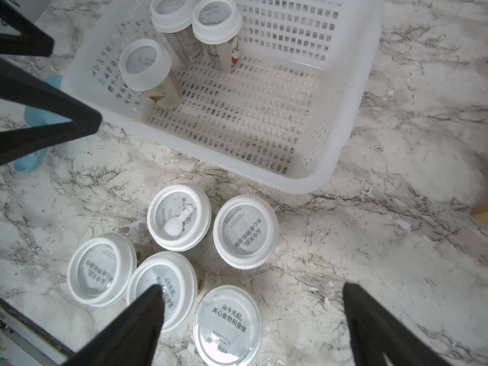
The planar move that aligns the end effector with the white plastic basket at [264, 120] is 23 mm to the right and 23 mm up.
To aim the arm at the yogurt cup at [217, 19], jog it 47 mm to the left and 150 mm up.
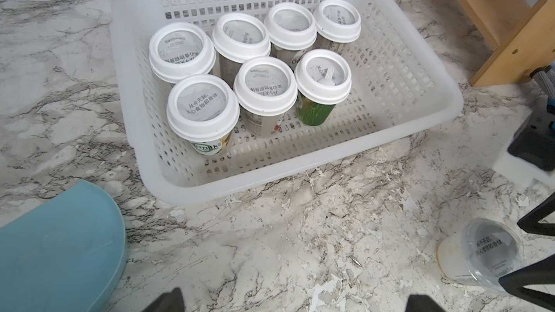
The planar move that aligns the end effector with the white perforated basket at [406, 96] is 148 mm to the right and 5 mm up.
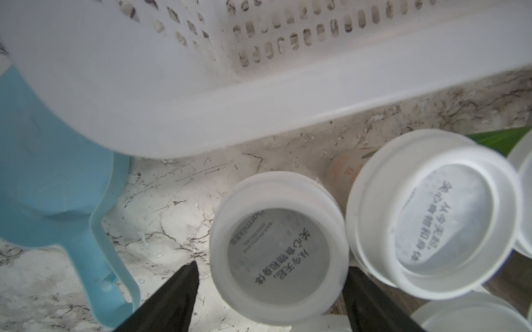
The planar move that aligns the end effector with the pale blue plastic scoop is 174 mm to the left and 11 mm up.
